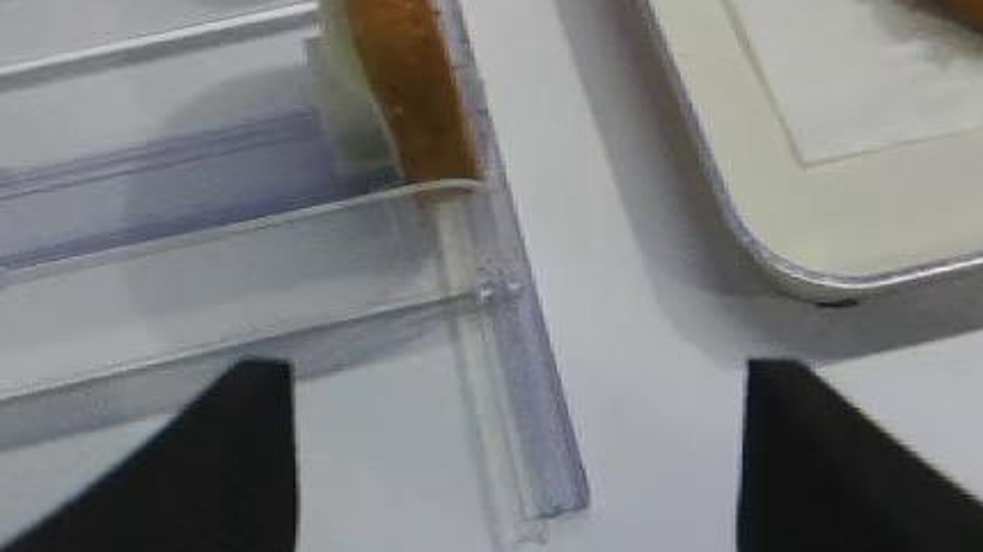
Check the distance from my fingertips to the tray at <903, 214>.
22.4 cm
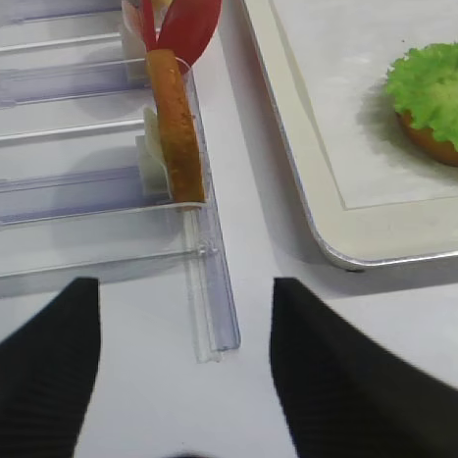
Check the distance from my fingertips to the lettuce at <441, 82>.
31.8 cm
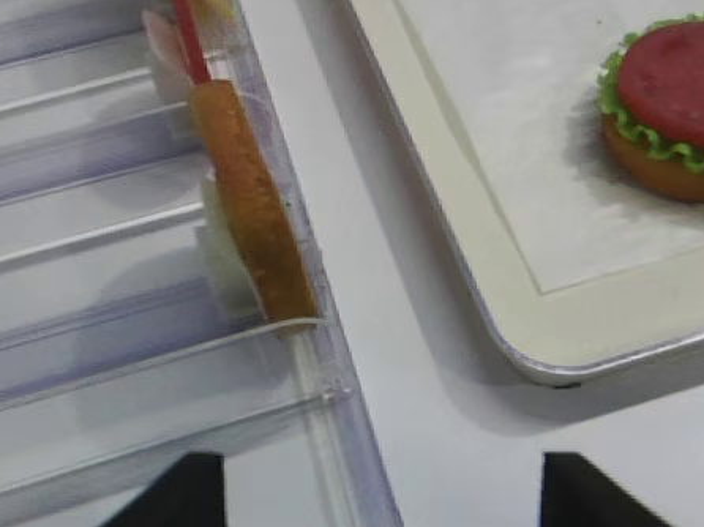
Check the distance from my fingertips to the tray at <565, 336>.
21.2 cm
